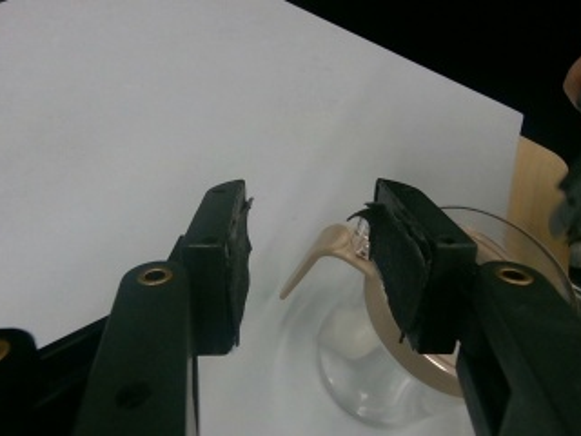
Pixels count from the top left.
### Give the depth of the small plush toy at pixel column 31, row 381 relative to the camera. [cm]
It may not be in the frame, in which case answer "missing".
missing

### Who is nearer to the camera, the spot at column 206, row 320 or the spot at column 24, row 278?
The spot at column 206, row 320.

### Find the distance between the spot at column 19, row 173 and the camera. [cm]
25.5 cm.

### Do you have the jar in sight?
Yes.

